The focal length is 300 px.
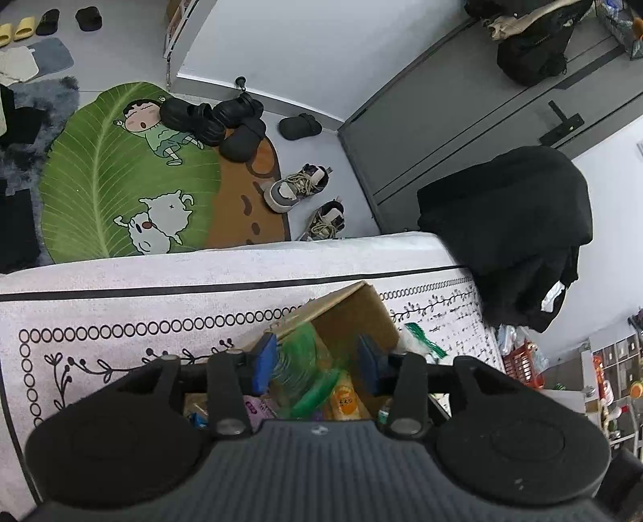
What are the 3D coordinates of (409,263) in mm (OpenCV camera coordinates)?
(146, -6, 466)

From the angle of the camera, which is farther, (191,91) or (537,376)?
(191,91)

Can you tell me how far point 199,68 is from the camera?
83.6cm

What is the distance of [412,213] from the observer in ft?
3.909

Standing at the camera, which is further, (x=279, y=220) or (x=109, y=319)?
(x=279, y=220)

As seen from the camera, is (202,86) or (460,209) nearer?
(460,209)

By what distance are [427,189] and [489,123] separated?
444mm

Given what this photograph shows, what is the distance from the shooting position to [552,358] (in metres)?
0.775

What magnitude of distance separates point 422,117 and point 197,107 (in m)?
0.896

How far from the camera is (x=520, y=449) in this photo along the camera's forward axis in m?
0.043

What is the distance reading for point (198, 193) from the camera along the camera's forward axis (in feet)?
2.580

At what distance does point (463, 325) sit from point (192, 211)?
0.710 meters

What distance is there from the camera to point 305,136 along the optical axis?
1.244m

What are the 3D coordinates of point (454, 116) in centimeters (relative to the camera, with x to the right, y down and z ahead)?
(54.9, -60.9, 100.4)

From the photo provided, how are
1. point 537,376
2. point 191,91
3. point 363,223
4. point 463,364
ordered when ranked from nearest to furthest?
point 463,364 < point 537,376 < point 191,91 < point 363,223

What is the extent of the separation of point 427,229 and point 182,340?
57.5cm

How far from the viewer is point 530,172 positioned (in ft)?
1.656

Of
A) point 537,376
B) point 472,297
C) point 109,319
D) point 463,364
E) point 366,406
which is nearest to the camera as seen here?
point 463,364

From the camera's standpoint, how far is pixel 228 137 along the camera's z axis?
89.6cm

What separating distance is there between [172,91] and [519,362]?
1370 mm

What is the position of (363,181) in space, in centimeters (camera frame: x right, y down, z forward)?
(21.4, -40.8, 136.2)

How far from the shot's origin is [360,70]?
3.550ft

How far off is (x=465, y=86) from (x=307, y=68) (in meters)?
0.649
